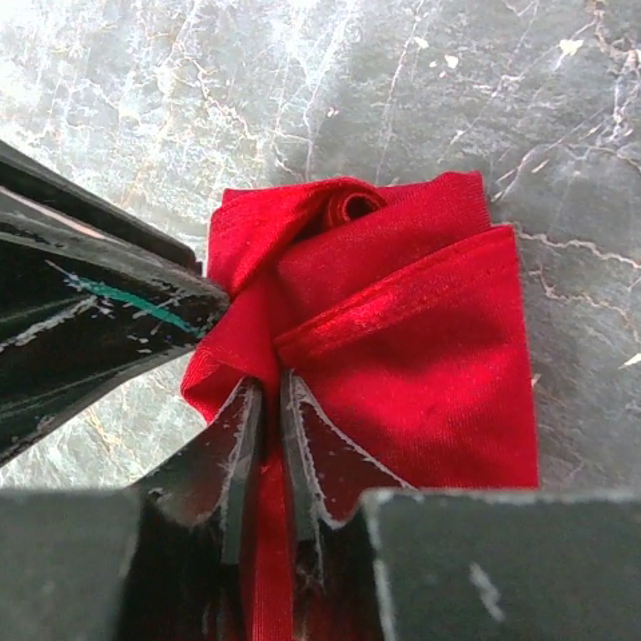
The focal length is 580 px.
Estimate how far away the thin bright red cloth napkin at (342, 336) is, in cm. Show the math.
Actual span ≈ 7.0 cm
Opposite edges: (201, 342), (524, 329)
Span in the image = √((524 − 201)² + (342 − 329)²) = 323 px
Depth = focal length × actual span ÷ span in the image = 580 × 7.0 ÷ 323 = 12.6 cm
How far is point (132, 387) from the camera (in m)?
0.208
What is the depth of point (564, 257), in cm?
11.8
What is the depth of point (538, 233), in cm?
12.1
